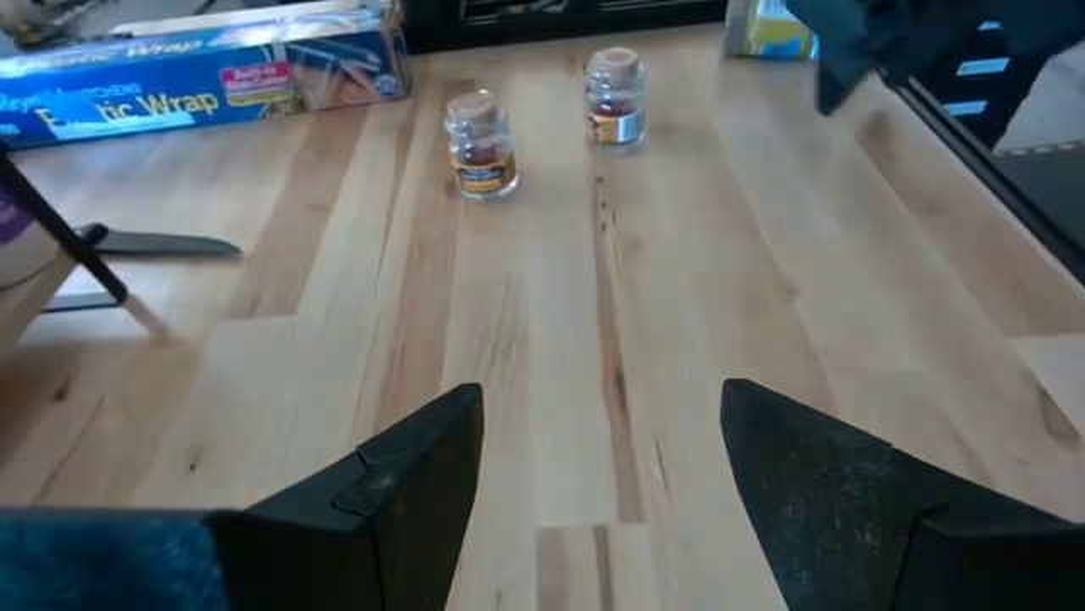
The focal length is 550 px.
**Which is closer to the camera if you compare the tipped-over spice jar at (477,121) and the blue box?**
The tipped-over spice jar, by the look of it.

**how wide the tipped-over spice jar at (477,121) is?**
My estimate is 3.8 cm.

**how far is it the tipped-over spice jar at (477,121) to the blue box at (322,60)**
Around 19.6 cm, point to point.

